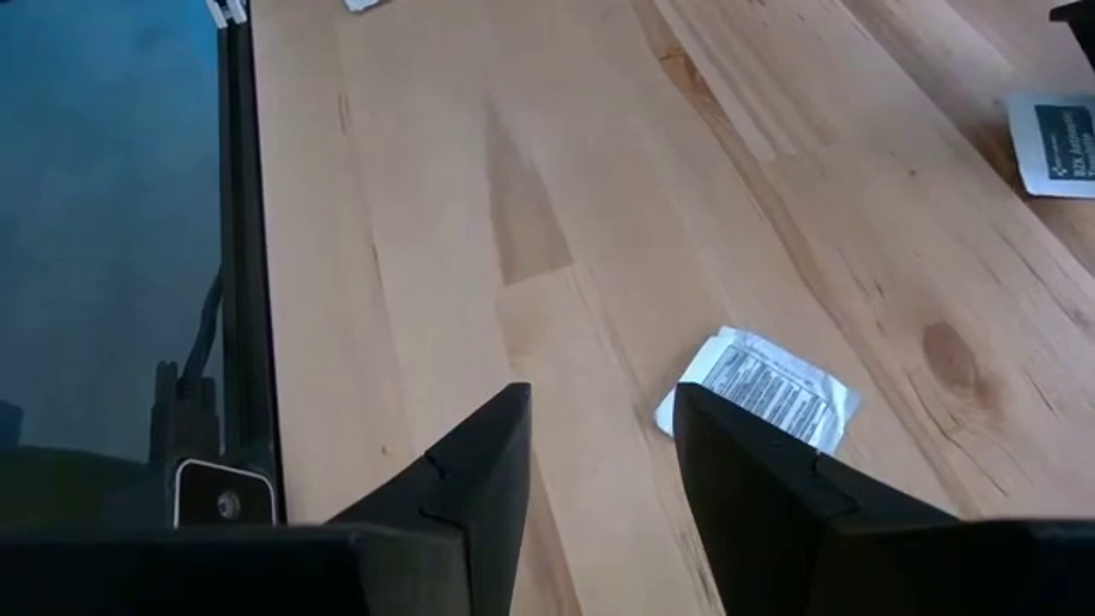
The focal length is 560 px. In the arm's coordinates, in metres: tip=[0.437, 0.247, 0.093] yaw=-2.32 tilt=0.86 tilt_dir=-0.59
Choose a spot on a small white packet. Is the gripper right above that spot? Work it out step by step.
Small white packet: pixel (781, 387)
Going straight down, the gripper lands at: (639, 490)
Gap right in the image ≈ 0.053 m
Gap up in the image ≈ 0.034 m
Image right, in the arm's axes = (cos(yaw), sin(yaw)) = (cos(-2.32), sin(-2.32)) = (-0.681, -0.732)
Image up, in the arm's axes = (-sin(yaw), cos(yaw)) = (0.732, -0.681)
Move = gap right × image right + gap up × image up = 0.053 × (-0.681, -0.732) + 0.034 × (0.732, -0.681) = (-0.011, -0.062) m
Goal = tip + move = (0.437, 0.247) + (-0.011, -0.062) = (0.426, 0.185) m
Length of the move = √((-0.011)² + (-0.062)²) = 0.063 m
Lined up (within 0.02 m)? 0.063 ≥ 0.02, so no
